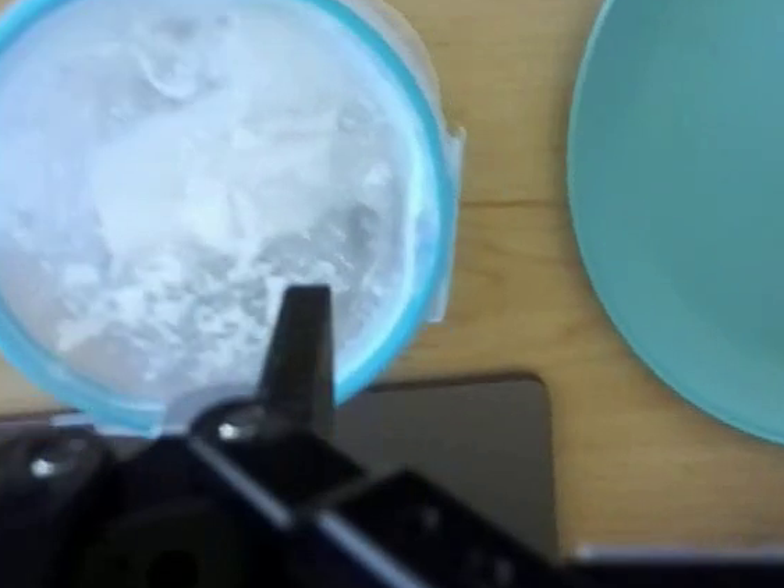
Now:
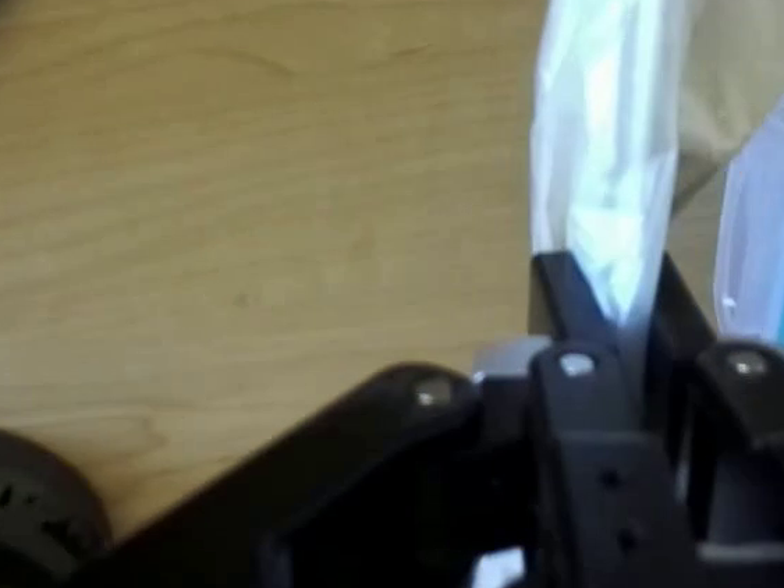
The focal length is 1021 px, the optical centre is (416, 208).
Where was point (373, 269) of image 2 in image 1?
out of view
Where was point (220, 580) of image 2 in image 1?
on the gripper
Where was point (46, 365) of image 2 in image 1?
out of view
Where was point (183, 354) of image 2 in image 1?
out of view
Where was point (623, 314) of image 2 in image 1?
moved
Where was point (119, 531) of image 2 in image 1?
out of view
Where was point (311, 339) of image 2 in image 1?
out of view
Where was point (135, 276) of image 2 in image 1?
out of view
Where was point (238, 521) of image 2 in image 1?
on the gripper
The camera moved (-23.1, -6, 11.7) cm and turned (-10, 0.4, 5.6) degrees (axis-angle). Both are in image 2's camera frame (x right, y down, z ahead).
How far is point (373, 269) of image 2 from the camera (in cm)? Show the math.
In image 1: out of view, so can't triangulate
Depth ≈ 29.5 cm
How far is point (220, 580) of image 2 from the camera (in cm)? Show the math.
In image 1: it moves with the camera, so can't triangulate
Depth ≈ 9.0 cm
